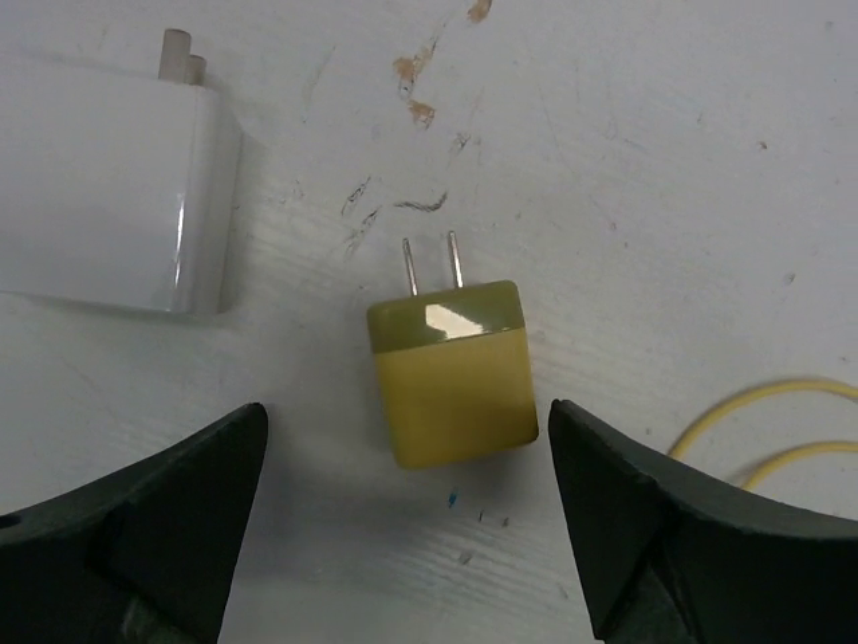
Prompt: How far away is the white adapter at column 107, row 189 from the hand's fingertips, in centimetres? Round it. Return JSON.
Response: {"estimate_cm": 9}

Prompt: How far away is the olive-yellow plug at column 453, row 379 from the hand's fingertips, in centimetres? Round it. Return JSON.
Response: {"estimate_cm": 2}

